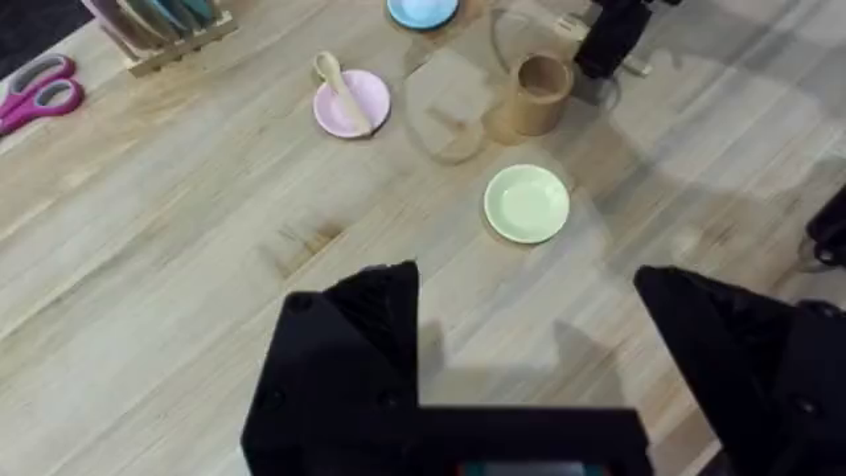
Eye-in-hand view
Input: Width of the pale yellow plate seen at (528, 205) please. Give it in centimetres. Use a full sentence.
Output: The physical width of the pale yellow plate seen at (528, 205) comes out to 8.0 cm.
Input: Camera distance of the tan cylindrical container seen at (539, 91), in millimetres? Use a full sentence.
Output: The distance from the camera to the tan cylindrical container seen at (539, 91) is 478 mm.
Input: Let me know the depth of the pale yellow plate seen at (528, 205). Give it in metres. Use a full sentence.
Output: In camera coordinates, the pale yellow plate seen at (528, 205) has a depth of 0.460 m.
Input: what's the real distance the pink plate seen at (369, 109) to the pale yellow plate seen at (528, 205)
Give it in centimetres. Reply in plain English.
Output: Straight-line distance, the pink plate seen at (369, 109) to the pale yellow plate seen at (528, 205): 19.1 cm.
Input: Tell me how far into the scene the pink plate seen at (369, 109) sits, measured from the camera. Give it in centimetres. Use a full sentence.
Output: The pink plate seen at (369, 109) lies at roughly 49.9 cm from the camera.
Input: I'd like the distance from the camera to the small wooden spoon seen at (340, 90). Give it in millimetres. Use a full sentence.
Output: The small wooden spoon seen at (340, 90) appears at a camera distance of 503 mm.
